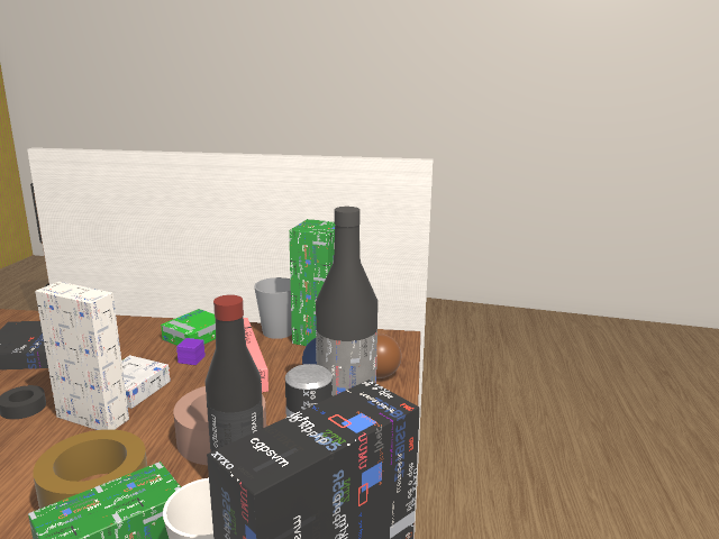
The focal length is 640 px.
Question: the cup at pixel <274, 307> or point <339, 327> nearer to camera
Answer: point <339, 327>

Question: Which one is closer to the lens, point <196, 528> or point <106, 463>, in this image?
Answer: point <196, 528>

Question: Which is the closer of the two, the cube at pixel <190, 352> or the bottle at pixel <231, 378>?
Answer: bottle

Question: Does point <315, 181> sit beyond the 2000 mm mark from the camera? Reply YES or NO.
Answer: NO

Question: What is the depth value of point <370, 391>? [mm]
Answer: 541

